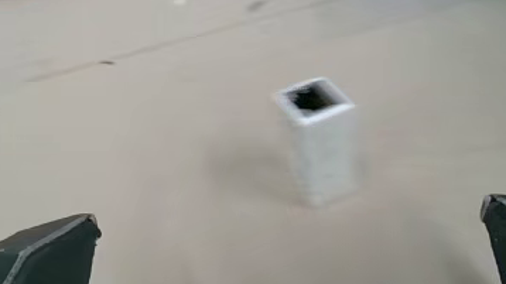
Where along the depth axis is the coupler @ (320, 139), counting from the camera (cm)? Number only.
15.8
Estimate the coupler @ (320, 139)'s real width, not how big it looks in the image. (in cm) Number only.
1.8
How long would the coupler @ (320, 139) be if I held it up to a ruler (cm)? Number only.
3.7
